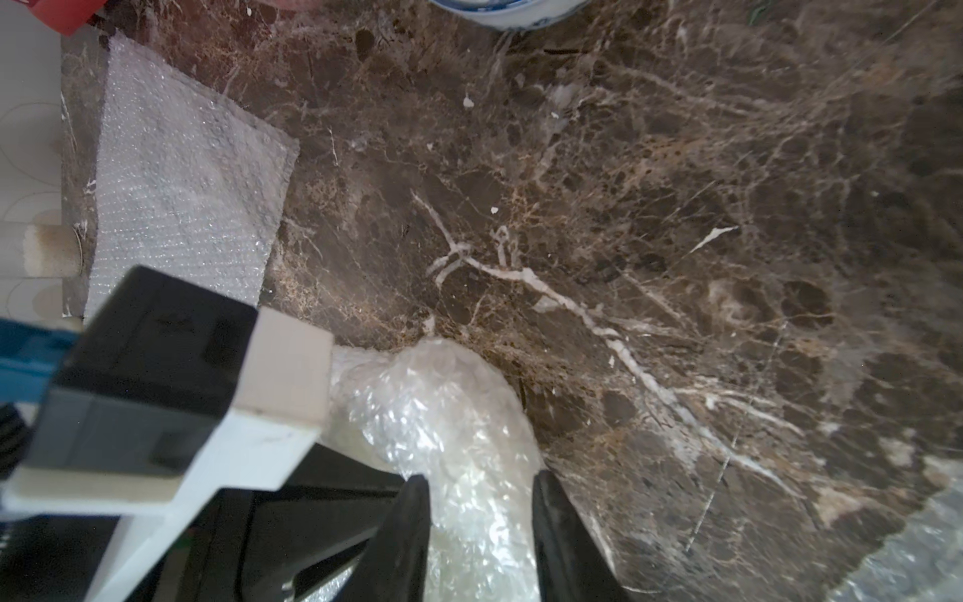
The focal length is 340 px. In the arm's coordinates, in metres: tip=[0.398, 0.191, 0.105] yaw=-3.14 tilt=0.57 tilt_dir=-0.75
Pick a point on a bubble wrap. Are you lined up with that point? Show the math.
Bubble wrap: pixel (195, 166)
Going straight down, the gripper lands at: (556, 388)
Error right in the image ≈ -0.315 m
Error up in the image ≈ 0.140 m
Image right, in the arm's axes = (cos(yaw), sin(yaw)) = (cos(-3.14), sin(-3.14)) = (-1.000, -0.002)
Image up, in the arm's axes = (-sin(yaw), cos(yaw)) = (0.002, -1.000)
Move = error right × image right + error up × image up = -0.315 × (-1.000, -0.002) + 0.140 × (0.002, -1.000) = (0.315, -0.139) m
Target = tip + move = (0.398, 0.191) + (0.315, -0.139) = (0.713, 0.052) m
Length of the move = √(0.315² + (-0.139)²) = 0.344 m
Lined up (within 0.02 m)? 0.344 ≥ 0.02, so no
